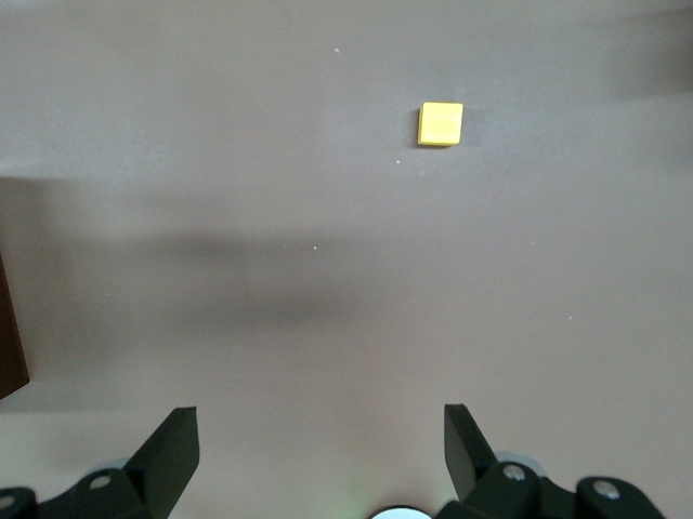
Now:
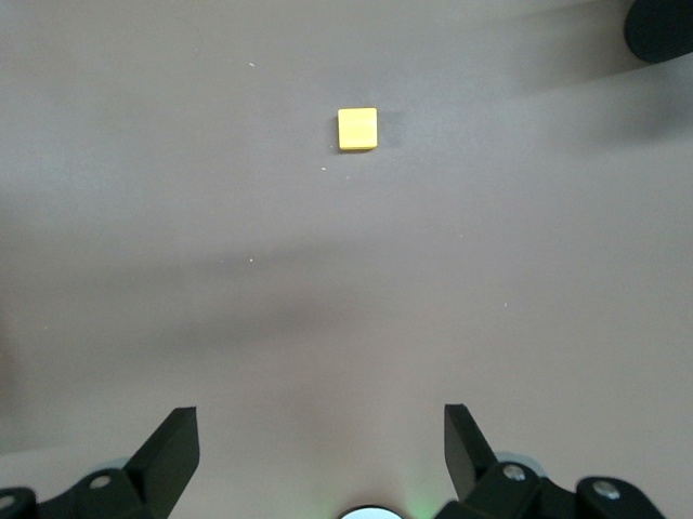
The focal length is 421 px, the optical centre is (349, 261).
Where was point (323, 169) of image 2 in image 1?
[397, 162]
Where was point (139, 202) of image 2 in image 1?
[210, 180]
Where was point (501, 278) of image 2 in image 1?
[569, 290]
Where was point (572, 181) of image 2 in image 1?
[657, 196]
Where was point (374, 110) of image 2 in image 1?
[460, 106]
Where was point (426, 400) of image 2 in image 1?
[475, 406]
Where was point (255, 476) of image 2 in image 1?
[294, 461]
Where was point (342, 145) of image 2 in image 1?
[422, 139]
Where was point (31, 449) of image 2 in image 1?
[85, 409]
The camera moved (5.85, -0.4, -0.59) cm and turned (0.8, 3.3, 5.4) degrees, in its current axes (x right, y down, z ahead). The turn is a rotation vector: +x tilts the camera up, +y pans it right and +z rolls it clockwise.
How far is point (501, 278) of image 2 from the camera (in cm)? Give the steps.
Same point in image 1: (569, 290)
Lens distortion: small
Corrected for the turn = (569, 290) rotated by (-0.8, -3.3, -5.4) degrees = (541, 276)
Parallax in x = 541 - 501 = 40 px
Pixels from centre = 541 - 349 = 192 px
Depth = (focal length * move right - pixels from centre * move ahead) / parallax = (421 * 5.85 - 192 * (-0.59)) / 40 = (2462.85 - (-113.28)) / 40 = 2576.13 / 40 = 64.4 cm
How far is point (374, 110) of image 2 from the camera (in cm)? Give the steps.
Same point in image 1: (460, 106)
Lens distortion: small
Corrected for the turn = (460, 106) rotated by (-0.8, -3.3, -5.4) degrees = (420, 106)
Parallax in x = 420 - 374 = 46 px
Pixels from centre = 420 - 349 = 71 px
Depth = (focal length * move right - pixels from centre * move ahead) / parallax = (421 * 5.85 - 71 * (-0.59)) / 46 = (2462.85 - (-41.89)) / 46 = 2504.74 / 46 = 54.5 cm
